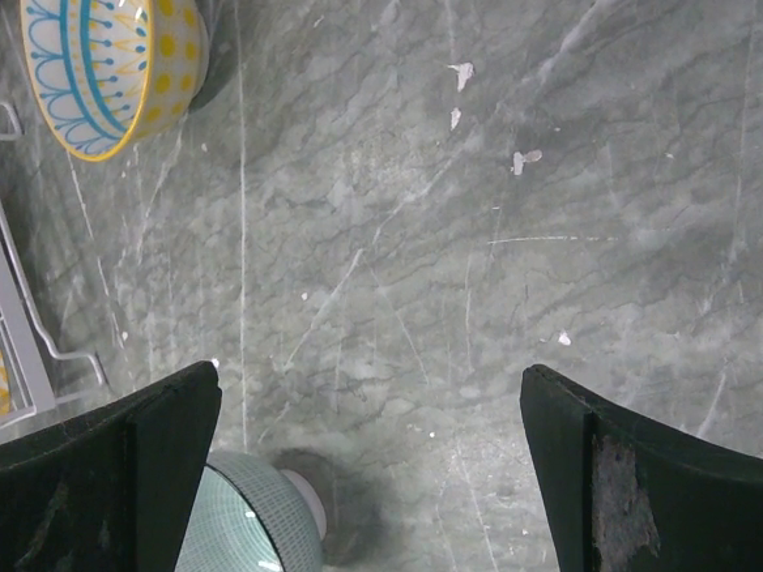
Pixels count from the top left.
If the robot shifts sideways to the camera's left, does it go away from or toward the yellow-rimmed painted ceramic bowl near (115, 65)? toward
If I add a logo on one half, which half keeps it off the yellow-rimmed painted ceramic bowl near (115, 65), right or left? right
